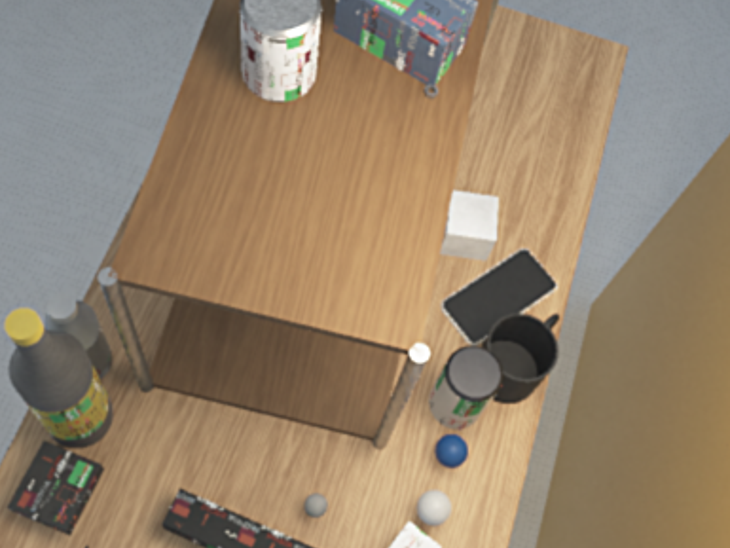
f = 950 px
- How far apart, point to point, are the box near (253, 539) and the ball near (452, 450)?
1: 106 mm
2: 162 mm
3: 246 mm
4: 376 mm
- 3
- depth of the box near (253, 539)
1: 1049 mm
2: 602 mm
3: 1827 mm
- 1
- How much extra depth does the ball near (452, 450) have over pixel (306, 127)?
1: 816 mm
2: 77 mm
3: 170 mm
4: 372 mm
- 3
